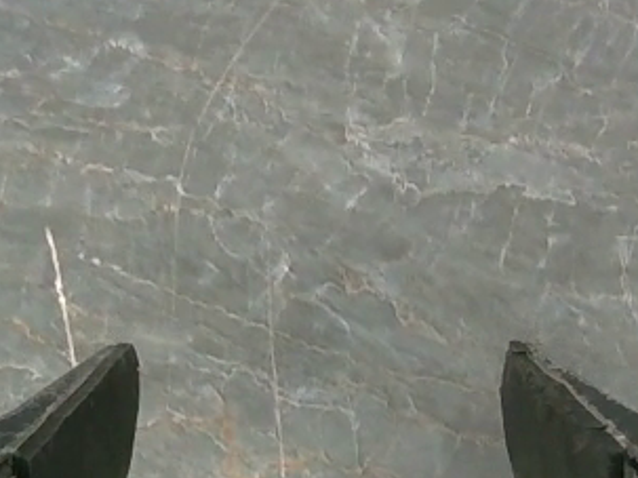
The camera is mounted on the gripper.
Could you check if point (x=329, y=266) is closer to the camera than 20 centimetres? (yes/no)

No

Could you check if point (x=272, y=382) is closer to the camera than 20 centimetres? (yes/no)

No

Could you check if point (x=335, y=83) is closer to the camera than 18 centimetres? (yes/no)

No

